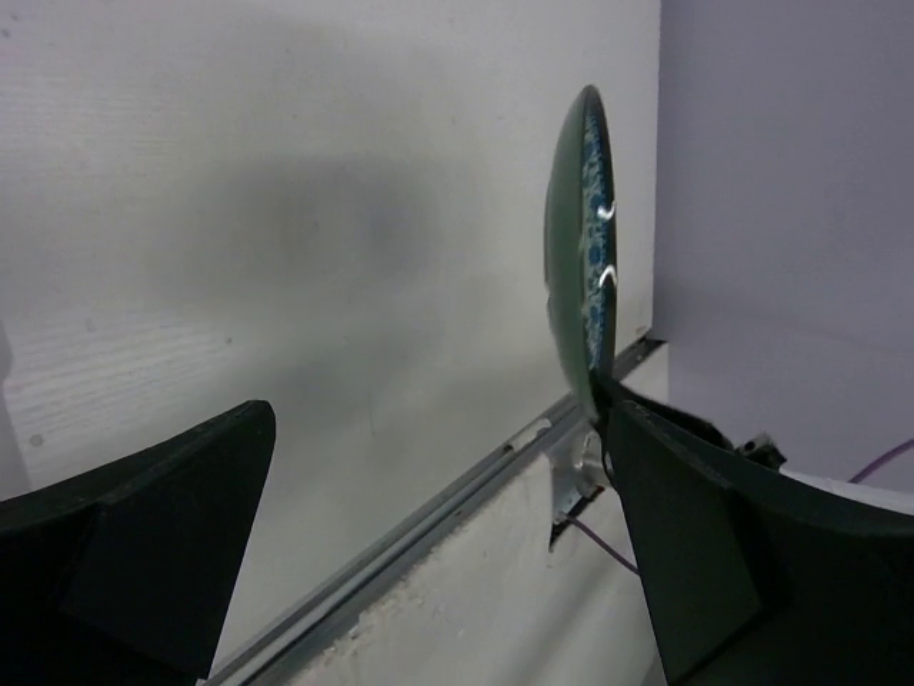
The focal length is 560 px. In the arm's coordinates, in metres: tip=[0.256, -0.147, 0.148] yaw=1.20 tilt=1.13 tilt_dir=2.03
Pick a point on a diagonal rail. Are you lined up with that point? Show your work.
Diagonal rail: at (429, 522)
Going straight down, the gripper lands at: (152, 358)
Gap right in the image ≈ 0.194 m
Gap up in the image ≈ -0.154 m
Image right, in the arm's axes = (cos(yaw), sin(yaw)) = (cos(1.20), sin(1.20)) = (0.362, 0.932)
Image up, in the arm's axes = (-sin(yaw), cos(yaw)) = (-0.932, 0.362)
Move = gap right · image right + gap up · image up = 0.194 · (0.362, 0.932) + (-0.154) · (-0.932, 0.362) = (0.214, 0.125) m
New position = tip + move = (0.256, -0.147) + (0.214, 0.125) = (0.470, -0.022) m
Distance to move = √(0.214² + 0.125²) = 0.248 m
Lined up (within 0.02 m)? 0.248 ≥ 0.02, so no
